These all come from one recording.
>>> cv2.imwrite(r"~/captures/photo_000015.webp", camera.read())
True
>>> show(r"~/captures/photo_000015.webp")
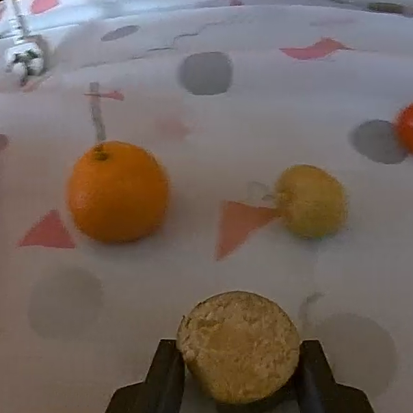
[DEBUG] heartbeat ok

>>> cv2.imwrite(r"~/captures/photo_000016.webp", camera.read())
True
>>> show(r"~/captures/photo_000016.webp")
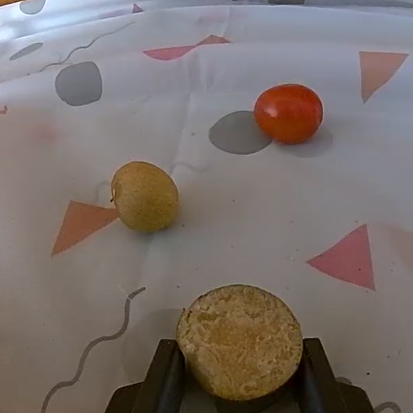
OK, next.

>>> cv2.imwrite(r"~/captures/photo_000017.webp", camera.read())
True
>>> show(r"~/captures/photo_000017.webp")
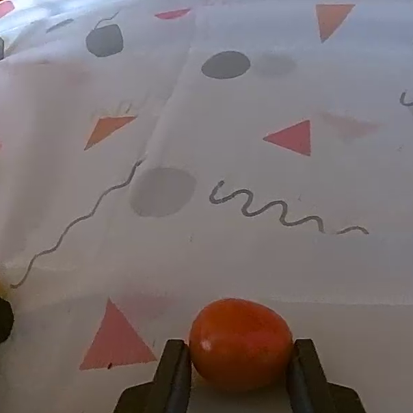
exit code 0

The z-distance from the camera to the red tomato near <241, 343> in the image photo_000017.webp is 0.109m.
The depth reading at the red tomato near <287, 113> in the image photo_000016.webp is 0.177m.
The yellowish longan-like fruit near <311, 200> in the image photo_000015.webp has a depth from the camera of 0.148m.
